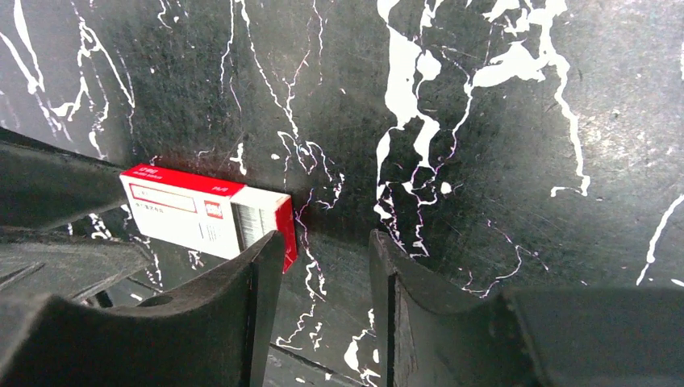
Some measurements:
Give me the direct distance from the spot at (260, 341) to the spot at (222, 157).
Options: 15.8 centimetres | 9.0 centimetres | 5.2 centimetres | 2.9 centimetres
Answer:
9.0 centimetres
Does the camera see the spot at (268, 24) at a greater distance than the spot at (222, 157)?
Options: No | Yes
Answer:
No
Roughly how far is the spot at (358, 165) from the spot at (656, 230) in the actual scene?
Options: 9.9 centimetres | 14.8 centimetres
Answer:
9.9 centimetres
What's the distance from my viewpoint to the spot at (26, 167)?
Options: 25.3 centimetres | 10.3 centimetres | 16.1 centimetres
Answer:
16.1 centimetres
